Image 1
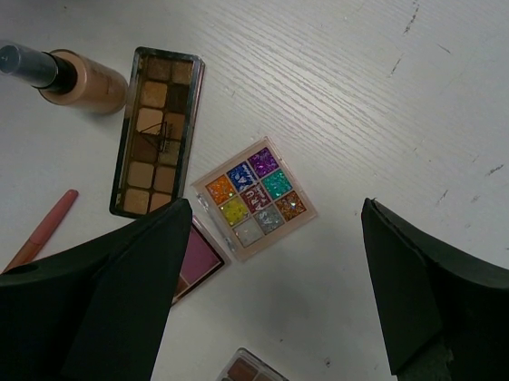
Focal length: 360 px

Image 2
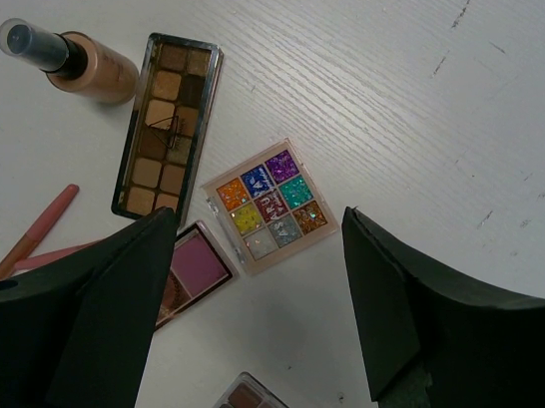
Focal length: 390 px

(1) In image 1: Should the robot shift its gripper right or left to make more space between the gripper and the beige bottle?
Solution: Right
